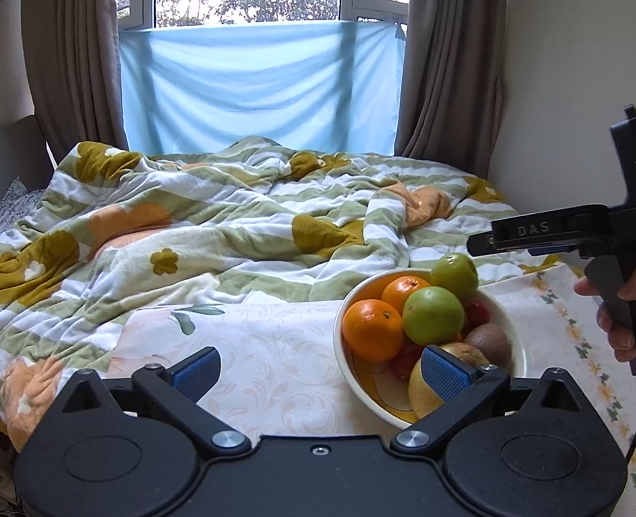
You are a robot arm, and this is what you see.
1. Check whether the distance from the camera to the larger green fruit near (433, 316) exceeds 0.49 m. (yes/no)
No.
2. If I'm looking through this camera, how far away is the spot at pixel (387, 157)?
1.215 m.
3. Estimate the distance that separates the pale yellowish fruit near (421, 394) and the floral tablecloth near (270, 354).
0.146 m.
4. How far into the scene is the pale yellowish fruit near (421, 394), counting from the camera?
0.199 m.
5. How long would a straight line from the larger green fruit near (433, 316) to the spot at pixel (387, 157) be?
1.103 m.
6. Need depth of the spot at pixel (451, 402) from the camera.
0.074 m.
7. Does the camera see the floral tablecloth near (270, 354) at a greater distance than the spot at pixel (124, 398)? (yes/no)
Yes.
8. nearer the camera? the spot at pixel (308, 14) or the spot at pixel (422, 414)
The spot at pixel (422, 414).
